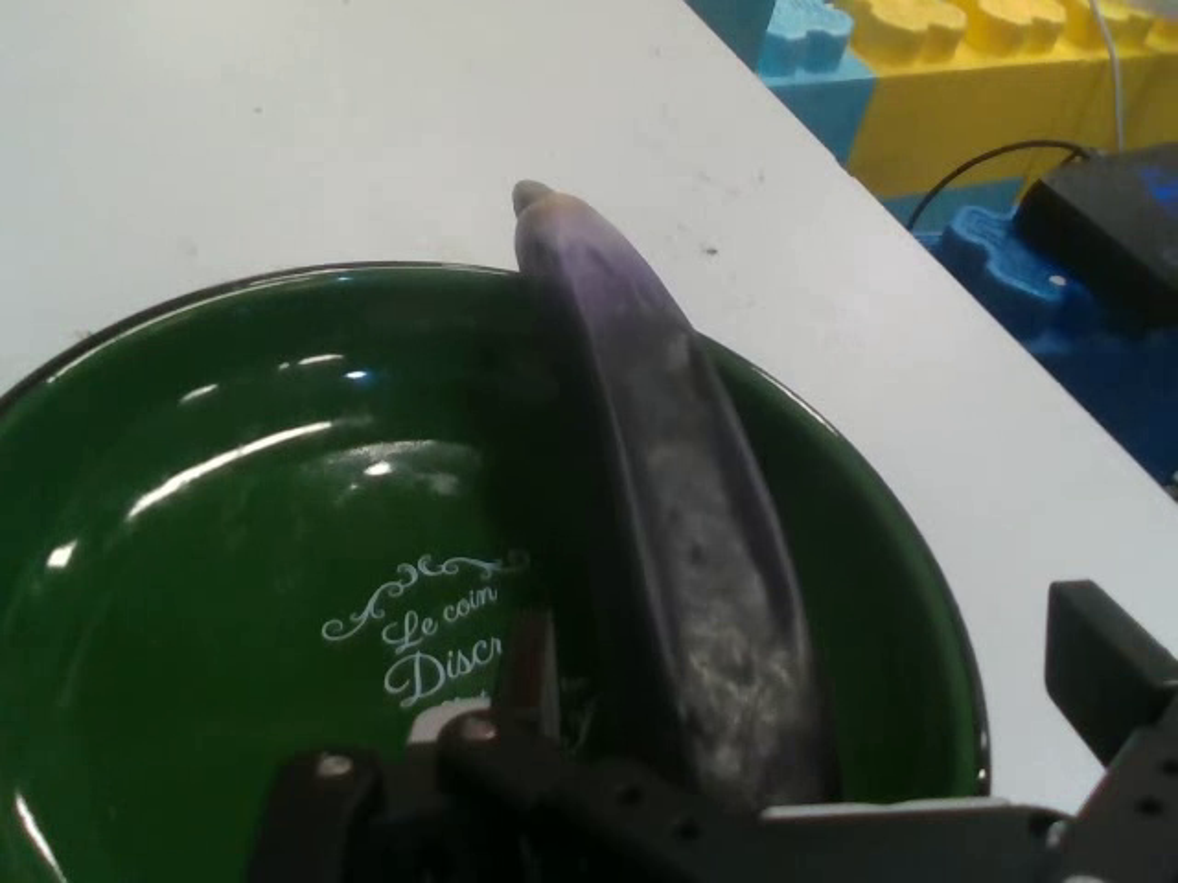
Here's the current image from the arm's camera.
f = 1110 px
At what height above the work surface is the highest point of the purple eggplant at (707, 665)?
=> 58 millimetres
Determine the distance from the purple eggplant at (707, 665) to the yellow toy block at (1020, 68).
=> 1118 millimetres
